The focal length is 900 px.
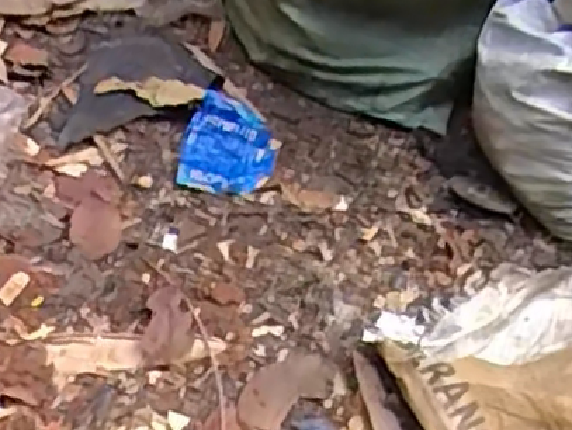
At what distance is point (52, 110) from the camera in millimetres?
1198

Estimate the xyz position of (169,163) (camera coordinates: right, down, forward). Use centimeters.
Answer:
(-15.5, -6.8, 118.6)

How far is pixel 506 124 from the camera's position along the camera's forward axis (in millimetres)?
1108

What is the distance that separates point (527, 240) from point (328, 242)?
25.7 centimetres

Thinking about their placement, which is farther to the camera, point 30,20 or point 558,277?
point 30,20

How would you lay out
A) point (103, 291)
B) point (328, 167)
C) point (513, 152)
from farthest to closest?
point (328, 167), point (513, 152), point (103, 291)

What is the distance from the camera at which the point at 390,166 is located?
1238mm

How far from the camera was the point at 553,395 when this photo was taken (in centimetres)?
91.4

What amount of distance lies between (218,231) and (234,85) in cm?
29.5

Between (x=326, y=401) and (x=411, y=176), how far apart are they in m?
0.377

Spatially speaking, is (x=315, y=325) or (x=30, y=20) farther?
(x=30, y=20)

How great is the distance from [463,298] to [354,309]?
0.126m

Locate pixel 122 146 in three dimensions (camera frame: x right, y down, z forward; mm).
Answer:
(-217, -91, 1190)

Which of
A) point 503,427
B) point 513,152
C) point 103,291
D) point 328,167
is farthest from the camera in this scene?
point 328,167

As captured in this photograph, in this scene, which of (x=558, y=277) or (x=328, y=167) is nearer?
(x=558, y=277)

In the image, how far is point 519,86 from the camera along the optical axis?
106.7 centimetres

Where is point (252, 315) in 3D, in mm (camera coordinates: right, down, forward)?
(-40, 117, 1043)

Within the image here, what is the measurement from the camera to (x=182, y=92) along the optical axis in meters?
1.259

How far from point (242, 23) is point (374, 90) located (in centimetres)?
24.8

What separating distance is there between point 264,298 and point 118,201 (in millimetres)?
228

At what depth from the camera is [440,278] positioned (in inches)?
43.22

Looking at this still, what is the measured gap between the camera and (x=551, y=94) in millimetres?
1048

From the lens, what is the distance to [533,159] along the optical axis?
43.50 inches
